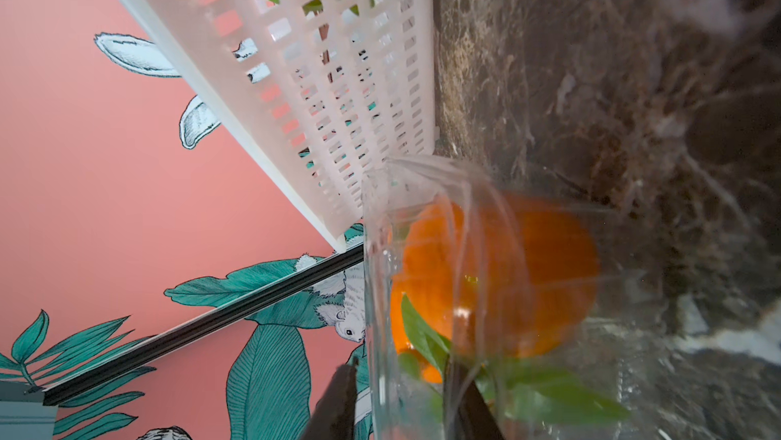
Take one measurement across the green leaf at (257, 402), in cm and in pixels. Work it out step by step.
Physical size ~ 18.7 cm
Opposite edges: (226, 402), (308, 402)
Size in pixels = 308 - 226 = 82 px
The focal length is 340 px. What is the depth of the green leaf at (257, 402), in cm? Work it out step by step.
Depth = focal length * physical size / size in pixels = 340 * 18.7 / 82 = 77.5 cm
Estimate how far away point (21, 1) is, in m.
0.31
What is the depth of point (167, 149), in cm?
47.6
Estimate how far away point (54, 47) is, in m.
0.35
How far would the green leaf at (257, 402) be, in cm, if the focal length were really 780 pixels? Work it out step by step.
Depth = focal length * physical size / size in pixels = 780 * 18.7 / 82 = 177.9 cm
